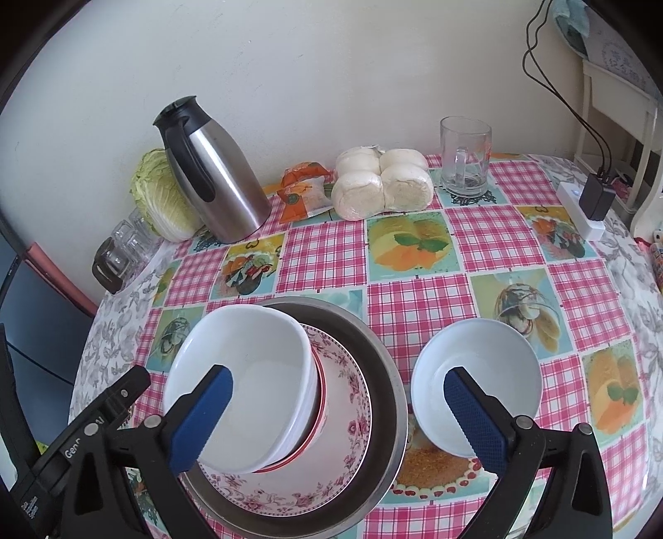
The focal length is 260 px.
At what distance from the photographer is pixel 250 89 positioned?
1.177 ft

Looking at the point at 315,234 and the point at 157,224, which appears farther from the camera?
the point at 157,224

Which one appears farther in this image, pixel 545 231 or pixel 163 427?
pixel 545 231

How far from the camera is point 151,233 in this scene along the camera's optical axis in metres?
0.493

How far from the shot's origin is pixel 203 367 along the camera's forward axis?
0.176 meters

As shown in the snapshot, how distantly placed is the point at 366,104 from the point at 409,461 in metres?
0.561

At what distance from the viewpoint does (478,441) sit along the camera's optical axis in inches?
2.75

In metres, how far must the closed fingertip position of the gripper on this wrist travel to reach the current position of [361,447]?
0.086

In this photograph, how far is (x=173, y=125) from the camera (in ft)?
0.797

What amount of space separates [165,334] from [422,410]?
40.0 cm

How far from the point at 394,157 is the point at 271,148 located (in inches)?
11.49

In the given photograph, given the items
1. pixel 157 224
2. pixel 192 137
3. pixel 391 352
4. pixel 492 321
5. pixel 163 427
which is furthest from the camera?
pixel 157 224

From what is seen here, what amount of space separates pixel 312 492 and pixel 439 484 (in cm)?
11.4

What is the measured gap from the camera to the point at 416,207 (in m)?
0.347

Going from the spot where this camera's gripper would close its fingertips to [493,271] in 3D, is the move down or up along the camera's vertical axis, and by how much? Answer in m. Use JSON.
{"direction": "up", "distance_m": 0.062}

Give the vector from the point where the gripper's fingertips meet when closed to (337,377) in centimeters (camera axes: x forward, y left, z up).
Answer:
(8.6, -0.1, -3.9)

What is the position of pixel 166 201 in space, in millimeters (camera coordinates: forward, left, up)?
(385, 324, 173)

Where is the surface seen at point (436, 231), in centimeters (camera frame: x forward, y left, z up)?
(32.1, -13.7, 8.3)

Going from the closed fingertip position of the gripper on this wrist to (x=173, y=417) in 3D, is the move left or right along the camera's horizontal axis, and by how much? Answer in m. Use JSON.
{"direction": "left", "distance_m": 0.059}

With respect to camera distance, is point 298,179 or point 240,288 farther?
point 298,179

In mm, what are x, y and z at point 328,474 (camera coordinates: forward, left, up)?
(167, 6, -147)

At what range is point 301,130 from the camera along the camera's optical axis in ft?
1.460

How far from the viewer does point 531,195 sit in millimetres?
318

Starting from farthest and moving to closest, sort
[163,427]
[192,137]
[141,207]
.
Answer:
[141,207], [192,137], [163,427]

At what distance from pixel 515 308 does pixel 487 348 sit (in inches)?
3.43

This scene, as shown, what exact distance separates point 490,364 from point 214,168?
434 mm

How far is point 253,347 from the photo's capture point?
200 mm
